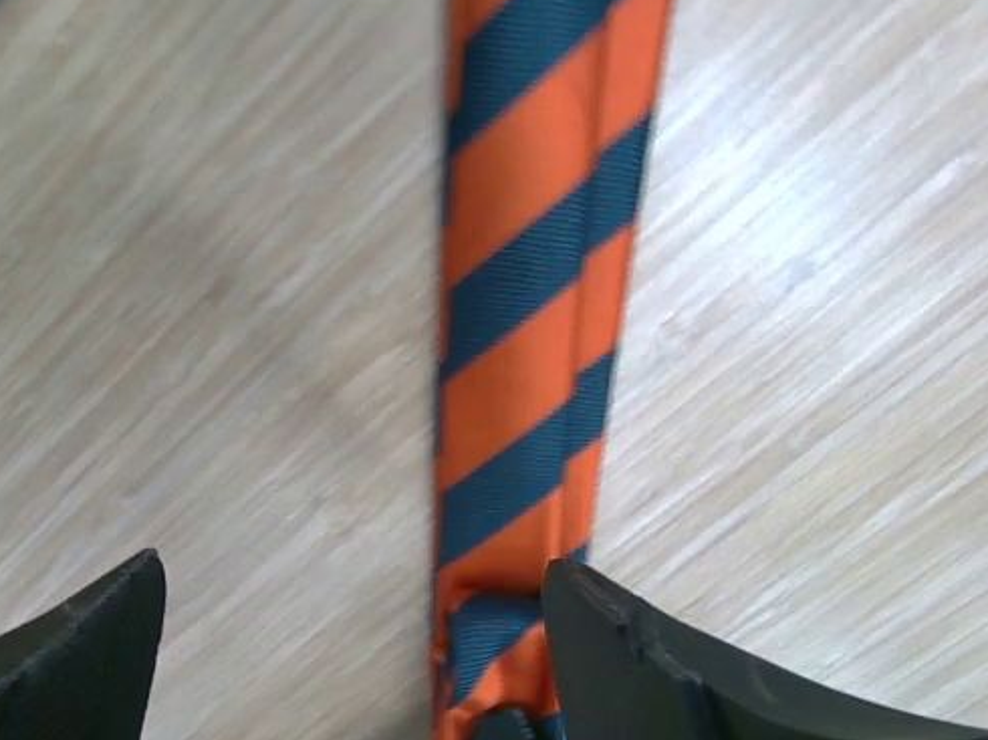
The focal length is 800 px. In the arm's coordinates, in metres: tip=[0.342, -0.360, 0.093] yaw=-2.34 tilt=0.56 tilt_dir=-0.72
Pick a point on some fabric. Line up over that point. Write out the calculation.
Fabric: at (551, 47)
Where the gripper would land: (369, 437)
Gap right in the image ≈ 0.040 m
Gap up in the image ≈ 0.096 m
Image right, in the arm's axes = (cos(yaw), sin(yaw)) = (cos(-2.34), sin(-2.34)) = (-0.696, -0.718)
Image up, in the arm's axes = (-sin(yaw), cos(yaw)) = (0.718, -0.696)
Move = gap right · image right + gap up · image up = 0.040 · (-0.696, -0.718) + 0.096 · (0.718, -0.696) = (0.041, -0.096) m
Goal = tip + move = (0.342, -0.360) + (0.041, -0.096) = (0.383, -0.456) m
Distance to move = √(0.041² + (-0.096)²) = 0.104 m
Lined up before the move (within 0.02 m)? 0.104 ≥ 0.02, so no
